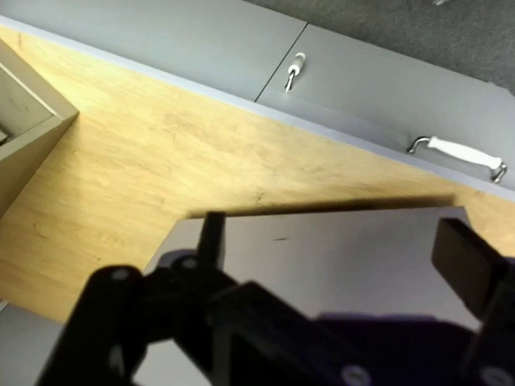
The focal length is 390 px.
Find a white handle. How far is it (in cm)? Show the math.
Location: (454, 149)
Opposite edges: (429, 140), (500, 165)
Size in the image = √((500 - 429)² + (165 - 140)²) = 75 px
Physical size ≈ 11.0 cm
Depth = focal length · physical size / size in the image = 390 · 11.0 / 75 = 57.2 cm
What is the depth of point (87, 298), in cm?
10.4
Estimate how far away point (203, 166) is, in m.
0.612
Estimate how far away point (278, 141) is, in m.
0.562
